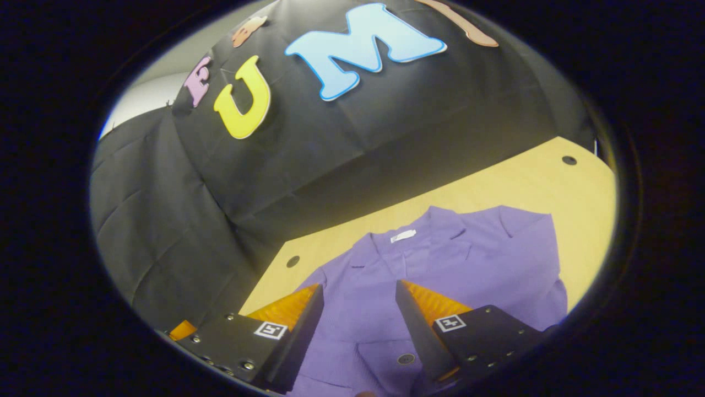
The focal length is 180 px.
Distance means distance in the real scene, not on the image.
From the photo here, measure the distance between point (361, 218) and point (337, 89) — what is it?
0.420 m

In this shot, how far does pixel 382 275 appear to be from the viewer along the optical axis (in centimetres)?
25.9

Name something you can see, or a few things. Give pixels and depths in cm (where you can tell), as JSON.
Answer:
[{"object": "button", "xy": [405, 359]}, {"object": "small white label", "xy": [402, 236], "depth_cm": 33.4}]

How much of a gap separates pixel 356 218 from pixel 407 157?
0.266 metres

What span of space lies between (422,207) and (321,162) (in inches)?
11.77

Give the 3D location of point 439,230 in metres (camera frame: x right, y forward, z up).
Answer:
(0.157, 0.290, -0.056)

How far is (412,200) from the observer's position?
465 millimetres

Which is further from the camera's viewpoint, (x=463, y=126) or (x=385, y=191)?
(x=385, y=191)

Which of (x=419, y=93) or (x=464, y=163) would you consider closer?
(x=419, y=93)

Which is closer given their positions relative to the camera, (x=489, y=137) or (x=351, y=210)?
(x=489, y=137)

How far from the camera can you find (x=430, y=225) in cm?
31.6

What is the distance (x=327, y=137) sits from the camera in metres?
0.427

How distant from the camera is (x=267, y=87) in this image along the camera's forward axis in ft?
1.207

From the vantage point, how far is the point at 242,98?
40.5 cm

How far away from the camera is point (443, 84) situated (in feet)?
0.907

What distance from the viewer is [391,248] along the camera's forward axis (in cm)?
31.8

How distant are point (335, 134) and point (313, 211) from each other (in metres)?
0.298

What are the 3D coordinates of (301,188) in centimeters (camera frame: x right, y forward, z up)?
(-16.3, 54.4, 5.3)
